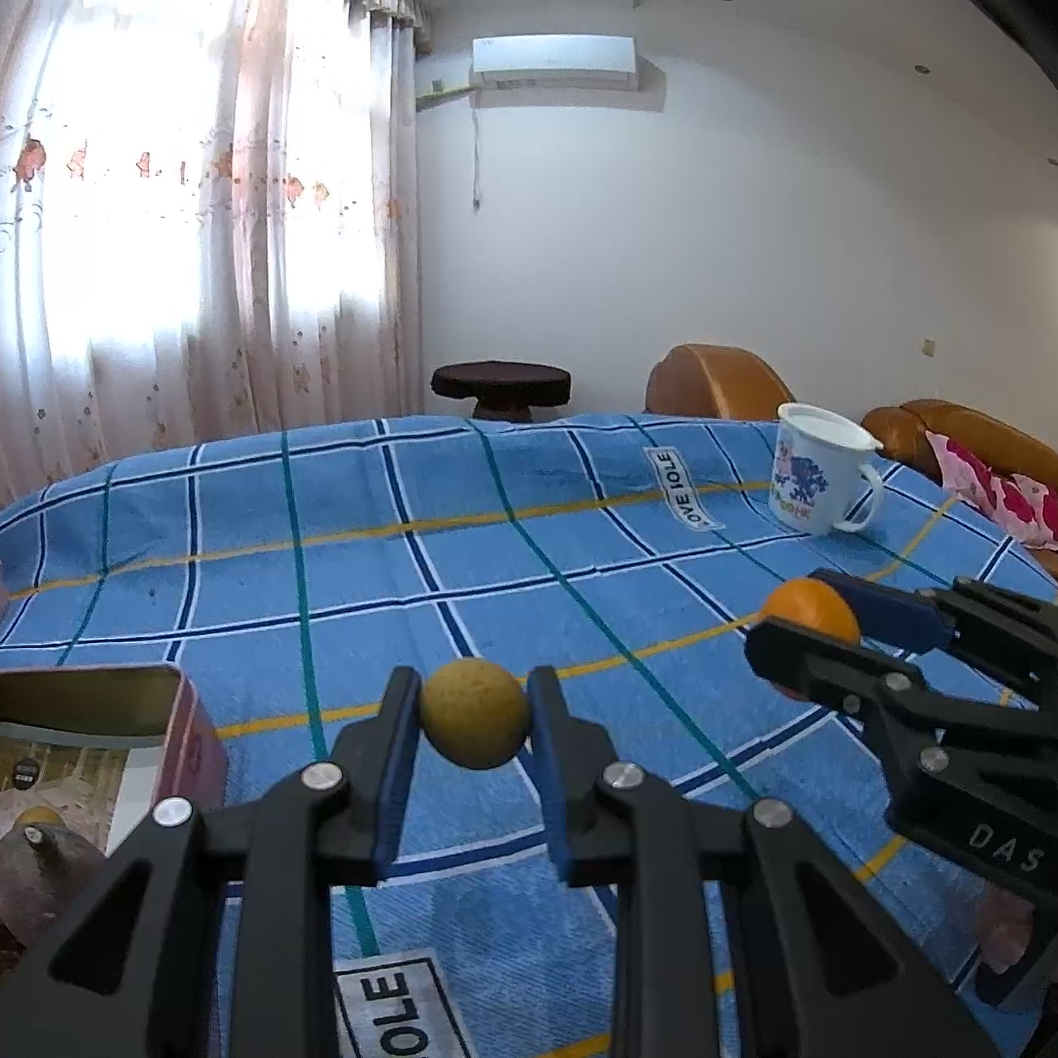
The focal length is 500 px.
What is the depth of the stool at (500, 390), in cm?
209.8
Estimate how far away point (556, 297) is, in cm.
217.8
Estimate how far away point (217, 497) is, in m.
0.33
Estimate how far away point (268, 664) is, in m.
0.23
